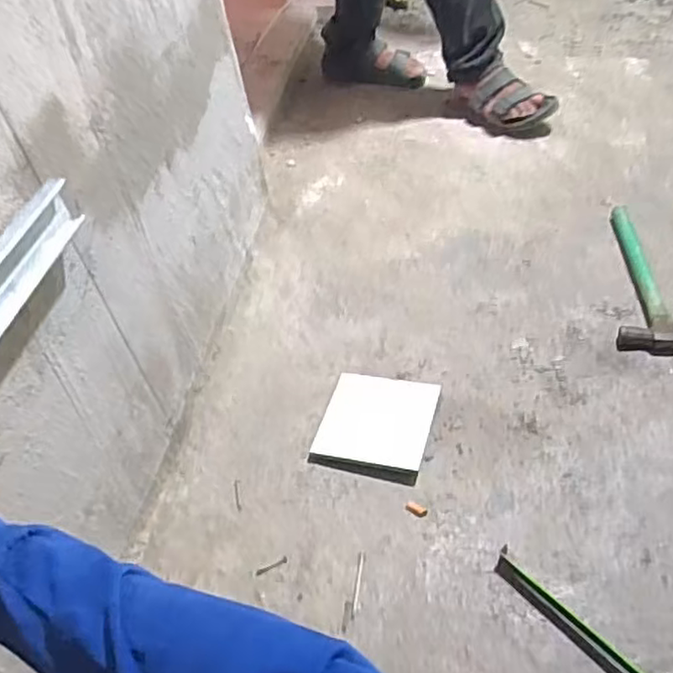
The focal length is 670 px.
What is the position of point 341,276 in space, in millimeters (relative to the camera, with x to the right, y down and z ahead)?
(10, -108, 1203)

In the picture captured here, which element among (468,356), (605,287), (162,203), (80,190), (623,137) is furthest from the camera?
(623,137)

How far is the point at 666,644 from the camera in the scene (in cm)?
70.9

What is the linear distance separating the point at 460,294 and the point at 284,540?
520 millimetres

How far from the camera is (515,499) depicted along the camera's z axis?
85.1 cm

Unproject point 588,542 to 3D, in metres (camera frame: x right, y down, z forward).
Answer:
(0.304, 0.248, 0.803)

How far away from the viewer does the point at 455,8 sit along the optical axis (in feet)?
4.587

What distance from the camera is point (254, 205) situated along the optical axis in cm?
125.5

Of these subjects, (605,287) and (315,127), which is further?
(315,127)

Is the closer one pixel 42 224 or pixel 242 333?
pixel 42 224

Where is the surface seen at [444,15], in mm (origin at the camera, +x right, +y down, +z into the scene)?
(227, -677, 1407)

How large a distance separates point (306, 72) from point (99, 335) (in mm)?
1303

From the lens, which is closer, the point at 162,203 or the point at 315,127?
the point at 162,203

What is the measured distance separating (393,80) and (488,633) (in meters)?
1.390

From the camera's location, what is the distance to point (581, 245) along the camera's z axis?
48.17 inches

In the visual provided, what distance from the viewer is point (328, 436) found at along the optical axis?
3.080 feet

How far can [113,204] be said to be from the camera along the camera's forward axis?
78.1cm

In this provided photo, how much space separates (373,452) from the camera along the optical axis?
91.3 centimetres

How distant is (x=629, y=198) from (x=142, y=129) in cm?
93.7

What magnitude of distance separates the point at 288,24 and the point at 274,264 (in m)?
1.005

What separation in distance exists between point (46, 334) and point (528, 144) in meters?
1.154

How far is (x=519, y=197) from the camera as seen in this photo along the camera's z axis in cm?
133.2

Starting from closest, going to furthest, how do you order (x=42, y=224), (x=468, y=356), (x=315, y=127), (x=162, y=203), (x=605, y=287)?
1. (x=42, y=224)
2. (x=162, y=203)
3. (x=468, y=356)
4. (x=605, y=287)
5. (x=315, y=127)
